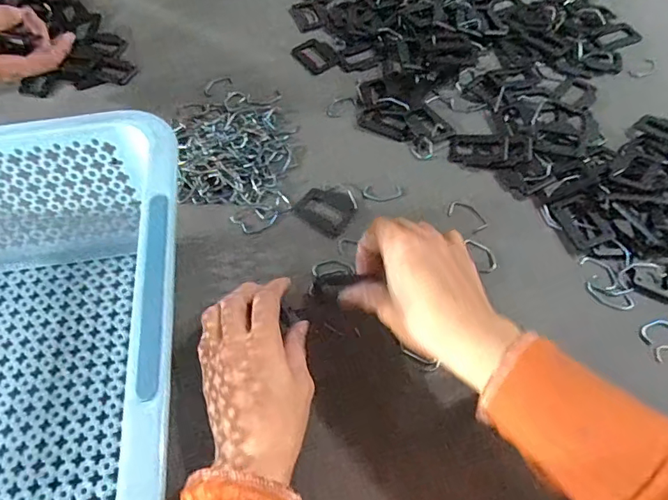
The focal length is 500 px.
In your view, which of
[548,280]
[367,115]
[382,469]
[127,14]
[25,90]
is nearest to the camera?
[382,469]

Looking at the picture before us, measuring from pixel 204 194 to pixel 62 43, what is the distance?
0.214 metres

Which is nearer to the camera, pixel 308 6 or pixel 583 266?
pixel 583 266

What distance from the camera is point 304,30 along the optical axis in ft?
1.943

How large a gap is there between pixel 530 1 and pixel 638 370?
17.60 inches

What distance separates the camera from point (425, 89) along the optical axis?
0.515 metres

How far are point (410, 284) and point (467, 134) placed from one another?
0.240m

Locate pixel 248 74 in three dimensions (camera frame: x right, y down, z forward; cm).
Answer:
(-9.5, -19.6, 55.9)

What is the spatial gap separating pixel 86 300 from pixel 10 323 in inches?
2.41

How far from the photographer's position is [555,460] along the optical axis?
0.261 metres

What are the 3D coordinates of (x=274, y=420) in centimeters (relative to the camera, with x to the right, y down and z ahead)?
(-3.6, 10.5, 30.7)

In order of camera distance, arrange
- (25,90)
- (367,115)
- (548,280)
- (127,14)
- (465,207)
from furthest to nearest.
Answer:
(127,14) > (25,90) > (367,115) > (465,207) > (548,280)

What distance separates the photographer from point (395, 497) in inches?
12.75

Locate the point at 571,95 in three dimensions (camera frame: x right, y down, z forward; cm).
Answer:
(24.2, -15.8, 51.2)

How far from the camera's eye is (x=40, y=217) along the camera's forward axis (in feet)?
1.340

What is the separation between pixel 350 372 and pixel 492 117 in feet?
0.975

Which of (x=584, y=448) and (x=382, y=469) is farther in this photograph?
(x=382, y=469)

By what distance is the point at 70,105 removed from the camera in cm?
55.0

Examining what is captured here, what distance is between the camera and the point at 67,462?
34.2 cm

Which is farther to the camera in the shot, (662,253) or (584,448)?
(662,253)

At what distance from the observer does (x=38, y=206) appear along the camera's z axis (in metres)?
0.399

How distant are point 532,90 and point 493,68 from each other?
5.1 centimetres

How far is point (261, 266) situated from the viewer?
0.422m
